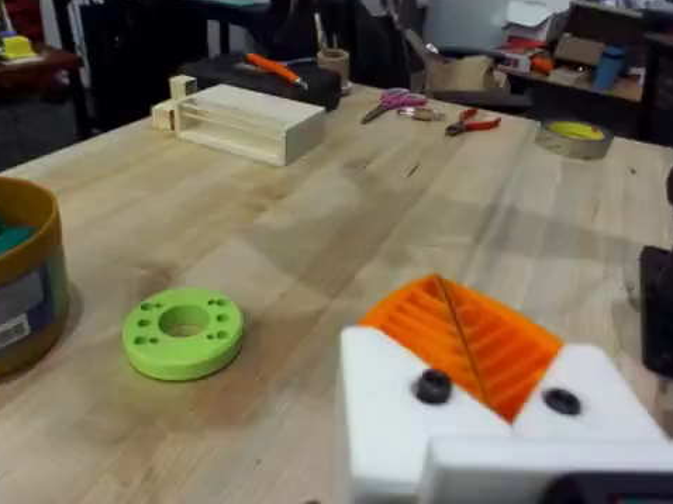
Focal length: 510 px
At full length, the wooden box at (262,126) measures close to two hundred fifteen millimetres.
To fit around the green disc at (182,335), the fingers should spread eighty-five millimetres.
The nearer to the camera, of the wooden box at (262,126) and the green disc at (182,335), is the green disc.
